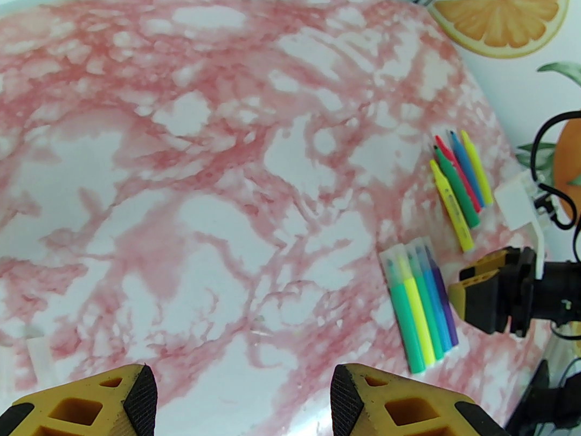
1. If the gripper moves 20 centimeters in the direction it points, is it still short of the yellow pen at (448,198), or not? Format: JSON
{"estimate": true}
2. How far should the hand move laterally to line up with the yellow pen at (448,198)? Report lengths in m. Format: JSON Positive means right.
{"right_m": 0.262}
